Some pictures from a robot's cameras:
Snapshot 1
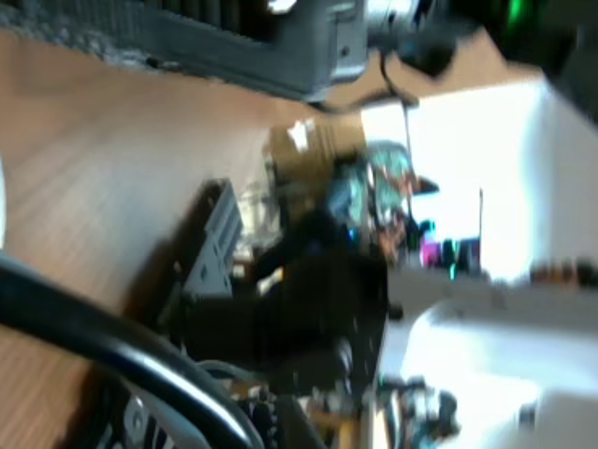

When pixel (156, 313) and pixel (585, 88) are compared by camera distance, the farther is pixel (156, 313).
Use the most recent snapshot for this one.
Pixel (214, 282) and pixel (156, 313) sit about 8.7 centimetres from each other.
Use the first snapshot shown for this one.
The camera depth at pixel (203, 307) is 35.8 centimetres.
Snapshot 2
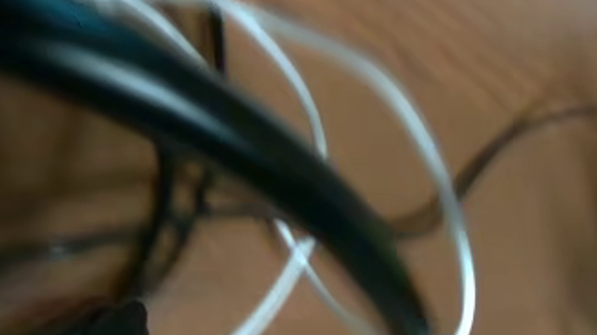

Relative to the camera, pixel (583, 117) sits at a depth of 44.3 centimetres.
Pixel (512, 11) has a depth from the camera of 36.7 centimetres.
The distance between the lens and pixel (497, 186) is 32.5 centimetres.
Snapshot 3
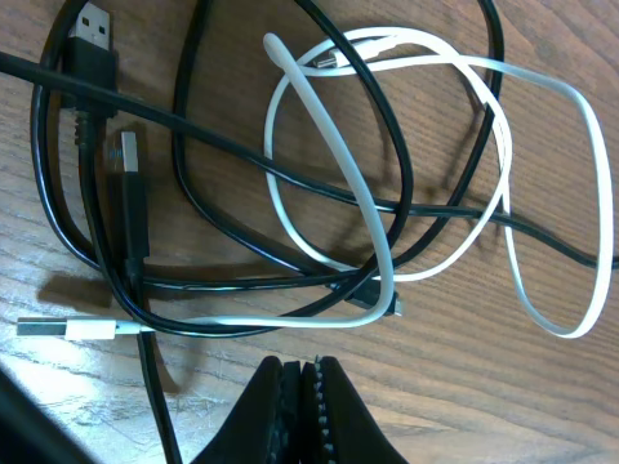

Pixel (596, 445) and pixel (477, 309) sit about 12.5 centimetres from each other.
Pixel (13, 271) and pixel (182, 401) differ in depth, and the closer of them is pixel (13, 271).
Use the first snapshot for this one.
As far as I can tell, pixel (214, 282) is 44.3 centimetres from the camera.
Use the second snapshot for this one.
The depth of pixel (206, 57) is 19.5 centimetres.
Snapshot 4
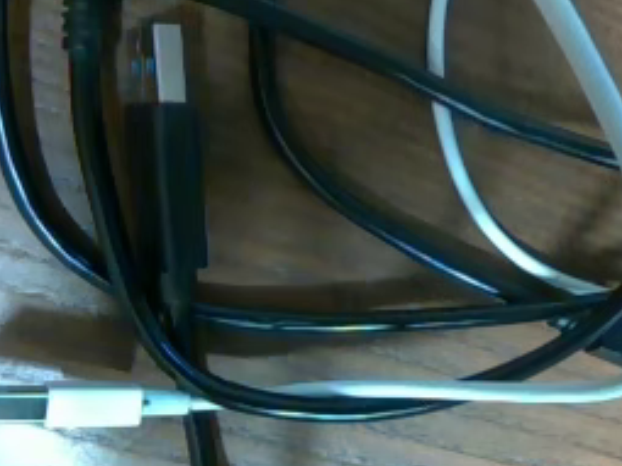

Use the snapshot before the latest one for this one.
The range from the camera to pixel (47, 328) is 13.1 centimetres.
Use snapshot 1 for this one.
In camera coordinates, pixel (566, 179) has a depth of 370.3 centimetres.
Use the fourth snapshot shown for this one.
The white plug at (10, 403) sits 14.2 centimetres from the camera.
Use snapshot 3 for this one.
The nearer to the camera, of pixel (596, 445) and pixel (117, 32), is pixel (117, 32).
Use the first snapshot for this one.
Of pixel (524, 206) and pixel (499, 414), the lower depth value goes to pixel (524, 206).
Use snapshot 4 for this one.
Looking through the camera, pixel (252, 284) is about 14.9 centimetres away.
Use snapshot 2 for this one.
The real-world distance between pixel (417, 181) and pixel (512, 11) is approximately 16.8 centimetres.
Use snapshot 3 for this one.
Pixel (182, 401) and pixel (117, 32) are 12.8 centimetres apart.
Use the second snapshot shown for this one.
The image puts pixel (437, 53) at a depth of 29.5 centimetres.
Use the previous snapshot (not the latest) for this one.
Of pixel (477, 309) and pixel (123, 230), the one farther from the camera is pixel (477, 309).
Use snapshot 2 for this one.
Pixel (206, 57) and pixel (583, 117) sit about 35.6 centimetres from each other.
